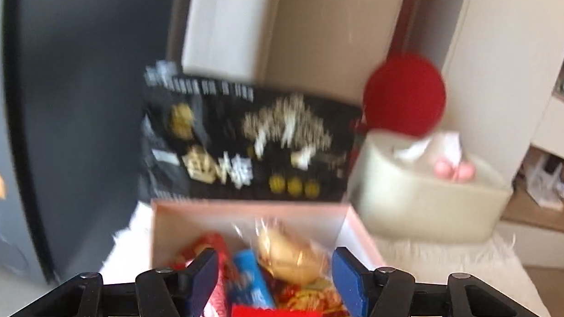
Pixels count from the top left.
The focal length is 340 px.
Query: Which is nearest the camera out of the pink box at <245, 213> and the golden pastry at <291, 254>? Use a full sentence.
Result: In the depth comparison of the pink box at <245, 213> and the golden pastry at <291, 254>, the closer one is the golden pastry.
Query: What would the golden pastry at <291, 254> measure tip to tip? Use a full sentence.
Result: In the real world, the longest dimension of the golden pastry at <291, 254> is about 7.0 centimeters.
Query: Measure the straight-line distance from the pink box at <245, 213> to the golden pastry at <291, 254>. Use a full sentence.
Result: The estimated distance from the golden pastry at <291, 254> to the pink box at <245, 213> is 7.2 centimeters.
